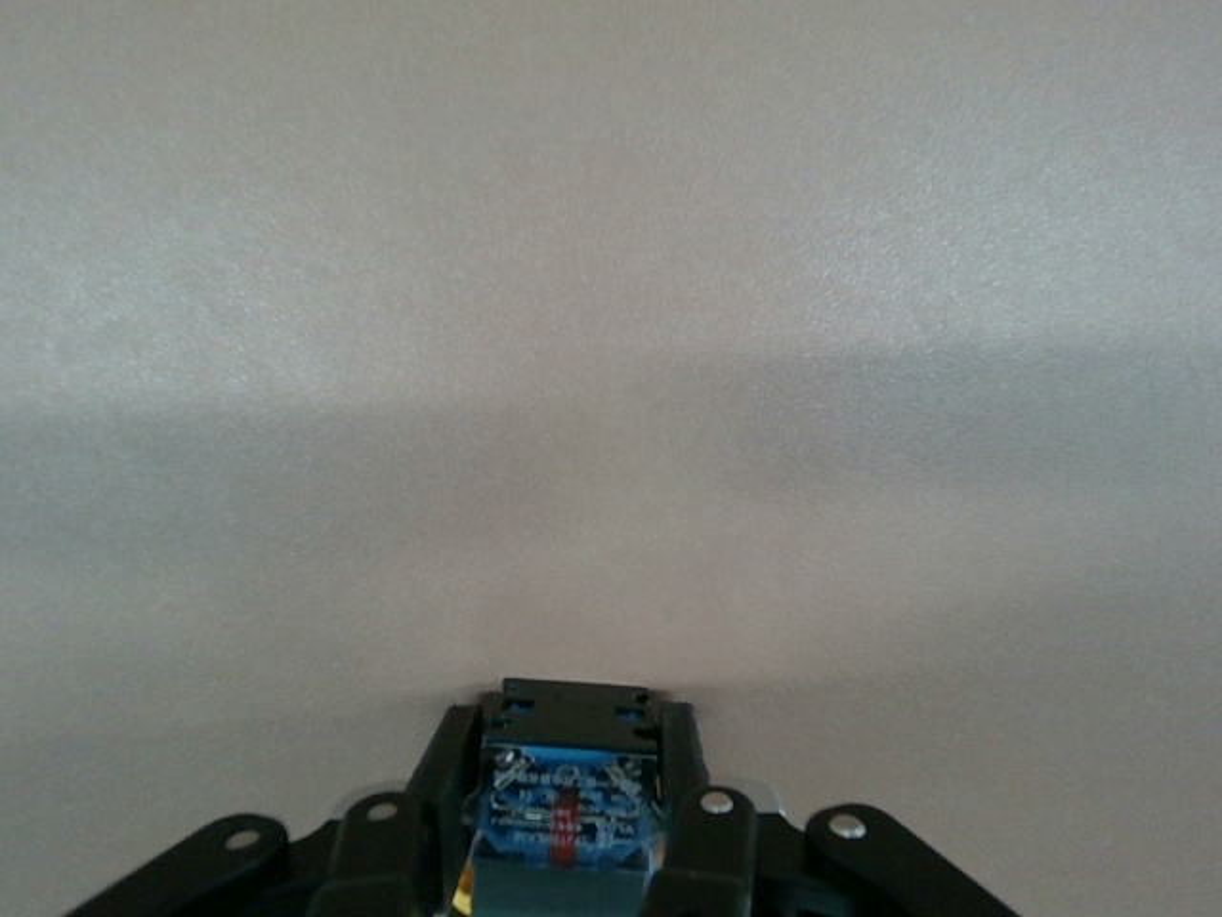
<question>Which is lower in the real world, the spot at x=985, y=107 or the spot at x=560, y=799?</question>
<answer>spot at x=985, y=107</answer>
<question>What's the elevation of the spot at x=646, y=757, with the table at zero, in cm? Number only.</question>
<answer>2.1</answer>
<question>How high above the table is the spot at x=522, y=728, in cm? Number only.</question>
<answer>1.6</answer>
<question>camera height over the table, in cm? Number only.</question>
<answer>14.9</answer>
